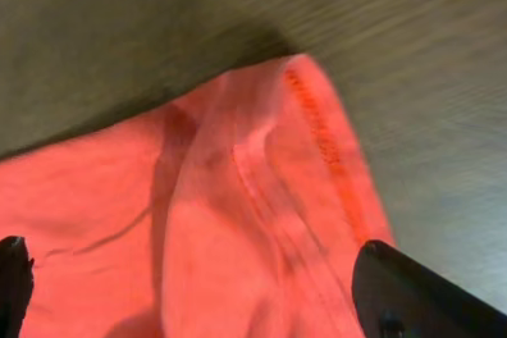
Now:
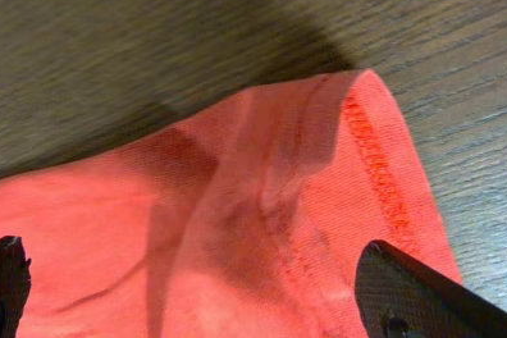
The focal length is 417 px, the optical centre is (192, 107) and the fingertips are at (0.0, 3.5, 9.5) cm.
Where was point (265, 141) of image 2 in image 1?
[236, 111]
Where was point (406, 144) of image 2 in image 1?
[339, 111]
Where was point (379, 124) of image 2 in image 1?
[318, 97]
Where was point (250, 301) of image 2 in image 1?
[227, 226]
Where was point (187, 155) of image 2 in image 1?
[181, 123]
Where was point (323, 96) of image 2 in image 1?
[276, 75]
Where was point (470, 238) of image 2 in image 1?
[390, 181]
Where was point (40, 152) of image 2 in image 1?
[70, 126]
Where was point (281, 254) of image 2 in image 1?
[249, 193]
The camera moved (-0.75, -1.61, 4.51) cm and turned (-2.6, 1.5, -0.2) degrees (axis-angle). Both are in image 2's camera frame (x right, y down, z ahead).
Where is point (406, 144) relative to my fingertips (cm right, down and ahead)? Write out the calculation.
Same point in image 1: (339, 111)
Lens distortion: small
Corrected for the turn = (339, 111) rotated by (2.6, -1.5, 0.2) degrees = (327, 93)
Shift in x = 327 − 406 = -79 px
Pixels from centre = 327 − 192 = 135 px
Depth = (focal length × move right − pixels from centre × move ahead) ÷ shift = (417 × (-0.75) − 135 × 4.51) ÷ (-79) = (-312.75 − 608.85) ÷ (-79) = -921.6 ÷ (-79) = 11.7 cm
Right of the camera = (x − centre x) × depth ÷ focal length = (406 − 192) × 11.7 ÷ 417 = 6.0 cm
Down from the camera = (y − centre y) × depth ÷ focal length = (144 − 107) × 11.7 ÷ 417 = 1.0 cm
From the fingertips = (right, down, depth) − fingertips = (6.0, 1.0, 11.7) − (0.0, 3.5, 9.5) = (6.0, -2.5, 2.2) cm
Between the fingers? no
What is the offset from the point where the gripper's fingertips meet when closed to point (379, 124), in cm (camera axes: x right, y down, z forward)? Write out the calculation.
Same point in image 1: (318, 97)
Lens distortion: small
Corrected for the turn = (318, 97) rotated by (2.6, -1.5, 0.2) degrees = (306, 79)
Shift in x = 306 − 379 = -73 px
Pixels from centre = 306 − 192 = 114 px
Depth = (focal length × move right − pixels from centre × move ahead) ÷ shift = (417 × (-0.75) − 114 × 4.51) ÷ (-73) = (-312.75 − 514.14) ÷ (-73) = -826.89 ÷ (-73) = 11.3 cm
Right of the camera = (x − centre x) × depth ÷ focal length = (379 − 192) × 11.3 ÷ 417 = 5.1 cm
Down from the camera = (y − centre y) × depth ÷ focal length = (124 − 107) × 11.3 ÷ 417 = 0.5 cm
From the fingertips = (right, down, depth) − fingertips = (5.1, 0.5, 11.3) − (0.0, 3.5, 9.5) = (5.1, -3.0, 1.8) cm
Between the fingers? no
